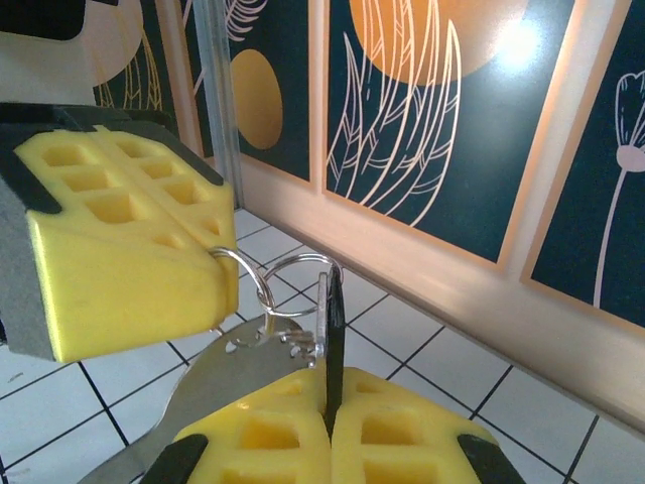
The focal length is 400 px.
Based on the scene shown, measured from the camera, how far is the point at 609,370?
0.453m

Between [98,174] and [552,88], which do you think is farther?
[552,88]

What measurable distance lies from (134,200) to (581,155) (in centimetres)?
43.6

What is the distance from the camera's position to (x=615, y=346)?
1.439 ft

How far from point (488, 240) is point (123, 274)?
0.493m

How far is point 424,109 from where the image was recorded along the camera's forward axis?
49.9 cm

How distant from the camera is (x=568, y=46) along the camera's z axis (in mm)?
369

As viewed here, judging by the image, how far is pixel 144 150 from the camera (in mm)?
113

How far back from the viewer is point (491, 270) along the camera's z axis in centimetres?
51.7

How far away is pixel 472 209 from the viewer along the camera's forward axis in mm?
504

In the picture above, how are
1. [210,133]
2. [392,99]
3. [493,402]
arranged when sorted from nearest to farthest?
[493,402] < [392,99] < [210,133]

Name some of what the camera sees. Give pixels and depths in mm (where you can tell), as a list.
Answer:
- black-headed key [333,323]: 71 mm
- keyring [292,265]
- silver key [227,378]

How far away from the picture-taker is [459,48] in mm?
441

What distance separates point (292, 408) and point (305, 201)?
683 millimetres

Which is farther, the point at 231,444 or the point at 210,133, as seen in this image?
the point at 210,133

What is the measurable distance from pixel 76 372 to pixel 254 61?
0.559 meters

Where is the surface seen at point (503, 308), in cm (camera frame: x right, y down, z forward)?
(24.0, 8.2, 52.4)

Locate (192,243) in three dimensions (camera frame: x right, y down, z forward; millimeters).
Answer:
(-28, -1, 87)
